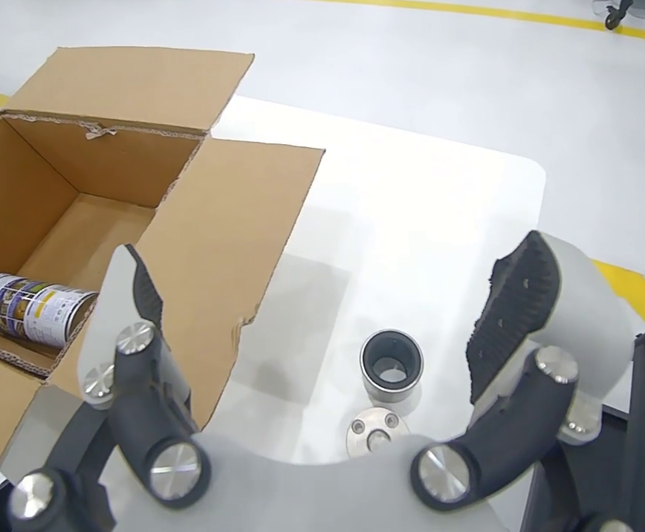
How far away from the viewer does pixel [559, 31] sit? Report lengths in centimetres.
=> 158.4
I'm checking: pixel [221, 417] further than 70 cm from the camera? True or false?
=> False.
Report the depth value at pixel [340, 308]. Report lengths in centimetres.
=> 40.1
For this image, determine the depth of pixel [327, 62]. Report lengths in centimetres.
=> 168.4
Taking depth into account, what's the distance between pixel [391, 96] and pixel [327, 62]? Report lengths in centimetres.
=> 43.2
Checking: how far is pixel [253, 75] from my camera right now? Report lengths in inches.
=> 67.5
